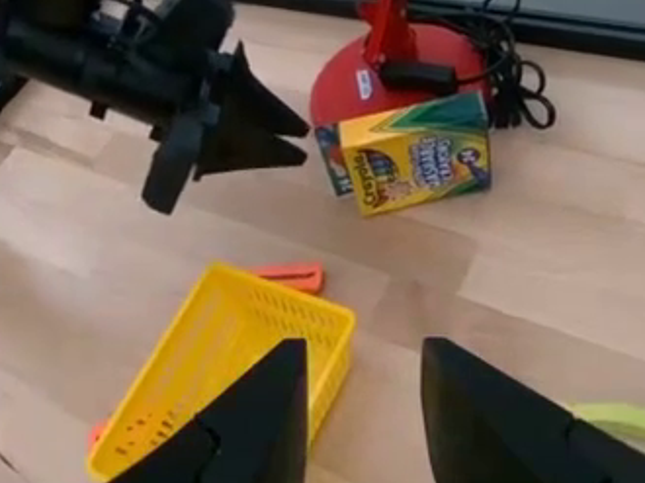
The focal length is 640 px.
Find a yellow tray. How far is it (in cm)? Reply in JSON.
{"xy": [243, 311], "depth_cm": 44.5}
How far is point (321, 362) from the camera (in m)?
0.428
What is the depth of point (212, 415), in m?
0.074
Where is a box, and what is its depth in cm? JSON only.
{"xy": [413, 147], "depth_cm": 43.3}
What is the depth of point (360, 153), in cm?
43.3
